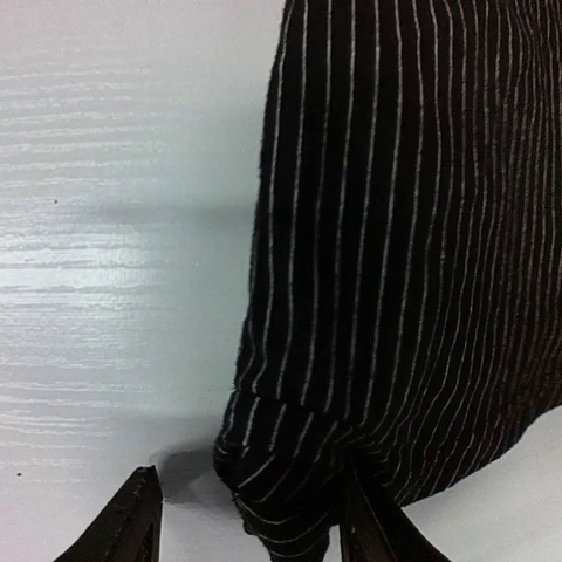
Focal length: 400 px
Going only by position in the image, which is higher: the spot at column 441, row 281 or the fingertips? the spot at column 441, row 281
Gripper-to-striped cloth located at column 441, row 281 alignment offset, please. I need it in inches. right 2.0 inches, then up 1.8 inches
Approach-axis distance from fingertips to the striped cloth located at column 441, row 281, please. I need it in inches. 1.0 inches
